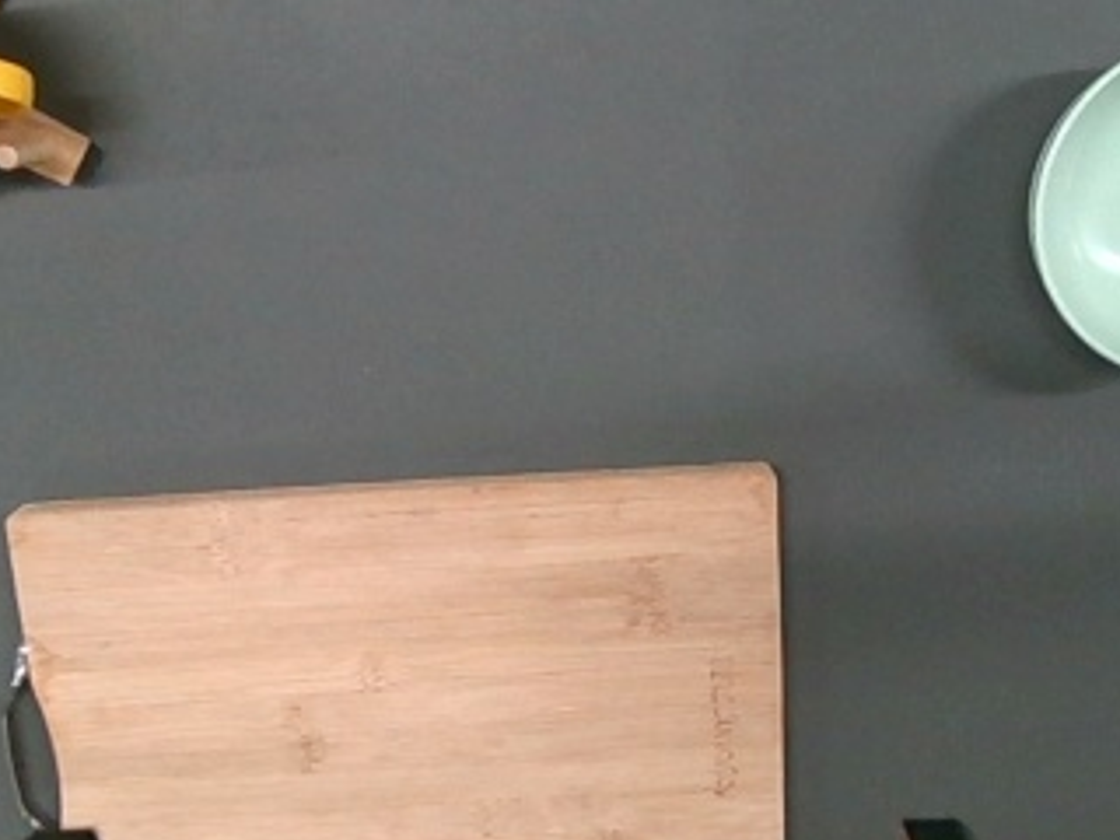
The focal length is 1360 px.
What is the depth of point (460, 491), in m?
0.581
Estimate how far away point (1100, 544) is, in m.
0.605
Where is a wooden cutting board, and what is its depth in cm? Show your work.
Location: (453, 726)
Edge pixels: (55, 750), (779, 709)
Size in the image = sqrt((779 - 55)**2 + (750 - 709)**2) = 725 px
True size ~ 32.4 cm
Depth = focal length * true size / size in the image = 1360 * 32.4 / 725 = 60.8 cm
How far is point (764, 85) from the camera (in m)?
0.556
